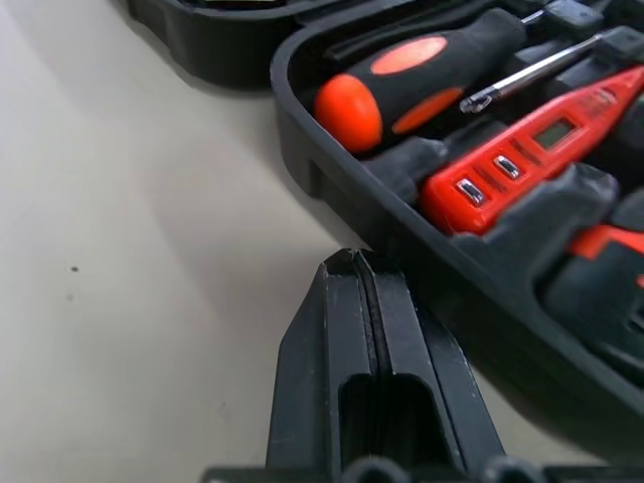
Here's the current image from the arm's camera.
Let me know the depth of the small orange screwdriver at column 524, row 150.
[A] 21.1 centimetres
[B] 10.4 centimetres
[B]

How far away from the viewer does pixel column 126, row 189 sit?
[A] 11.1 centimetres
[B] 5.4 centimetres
[A]

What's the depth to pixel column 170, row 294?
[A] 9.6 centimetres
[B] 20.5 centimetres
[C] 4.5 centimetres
[A]

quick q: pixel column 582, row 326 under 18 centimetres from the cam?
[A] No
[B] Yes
[B]

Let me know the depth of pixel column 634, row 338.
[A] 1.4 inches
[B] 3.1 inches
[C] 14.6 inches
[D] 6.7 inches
[B]

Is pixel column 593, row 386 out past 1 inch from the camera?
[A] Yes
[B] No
[A]

